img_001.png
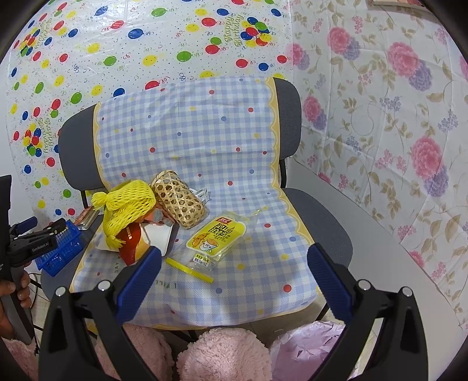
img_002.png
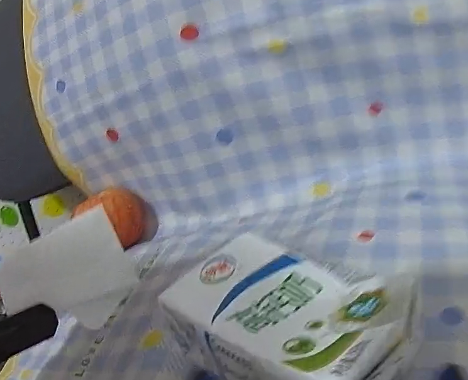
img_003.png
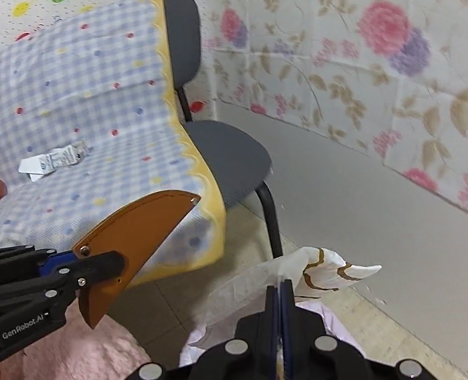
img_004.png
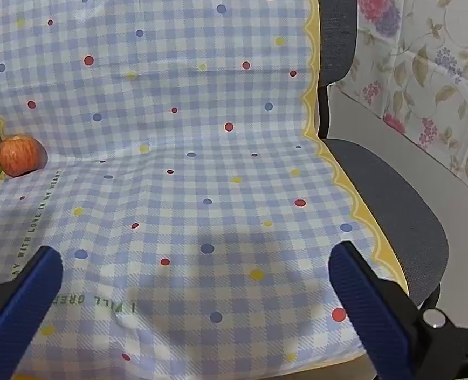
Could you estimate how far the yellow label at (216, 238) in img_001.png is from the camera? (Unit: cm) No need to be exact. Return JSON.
{"result_cm": 35}
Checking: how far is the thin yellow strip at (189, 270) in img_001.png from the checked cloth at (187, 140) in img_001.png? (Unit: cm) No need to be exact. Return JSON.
{"result_cm": 34}
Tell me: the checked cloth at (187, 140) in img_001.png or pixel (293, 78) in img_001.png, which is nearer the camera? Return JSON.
{"result": "checked cloth at (187, 140) in img_001.png"}
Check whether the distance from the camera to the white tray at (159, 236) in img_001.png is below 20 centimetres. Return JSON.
{"result": false}
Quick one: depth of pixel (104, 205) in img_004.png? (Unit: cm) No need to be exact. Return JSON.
{"result_cm": 41}
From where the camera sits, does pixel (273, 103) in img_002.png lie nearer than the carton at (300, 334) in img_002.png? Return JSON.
{"result": false}
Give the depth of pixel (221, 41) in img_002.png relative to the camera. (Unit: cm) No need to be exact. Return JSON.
{"result_cm": 30}
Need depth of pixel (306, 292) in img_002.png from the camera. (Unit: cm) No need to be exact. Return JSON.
{"result_cm": 16}
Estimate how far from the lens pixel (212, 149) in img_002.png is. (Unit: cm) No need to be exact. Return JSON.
{"result_cm": 35}
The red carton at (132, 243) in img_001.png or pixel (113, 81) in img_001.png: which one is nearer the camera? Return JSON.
{"result": "red carton at (132, 243) in img_001.png"}
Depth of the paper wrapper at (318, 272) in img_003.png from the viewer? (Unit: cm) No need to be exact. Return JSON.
{"result_cm": 14}
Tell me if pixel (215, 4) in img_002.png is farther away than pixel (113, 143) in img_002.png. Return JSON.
{"result": false}
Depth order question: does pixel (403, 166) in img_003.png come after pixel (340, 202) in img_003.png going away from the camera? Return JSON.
{"result": false}
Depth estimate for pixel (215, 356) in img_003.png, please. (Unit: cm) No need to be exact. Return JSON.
{"result_cm": 7}
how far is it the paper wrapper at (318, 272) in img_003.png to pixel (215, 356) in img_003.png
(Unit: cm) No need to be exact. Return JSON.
{"result_cm": 9}
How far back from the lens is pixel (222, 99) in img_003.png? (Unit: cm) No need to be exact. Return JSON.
{"result_cm": 92}
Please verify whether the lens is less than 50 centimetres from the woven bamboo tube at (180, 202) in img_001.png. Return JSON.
{"result": true}
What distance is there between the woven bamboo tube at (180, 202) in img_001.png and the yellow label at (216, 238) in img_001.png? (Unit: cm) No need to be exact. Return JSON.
{"result_cm": 12}
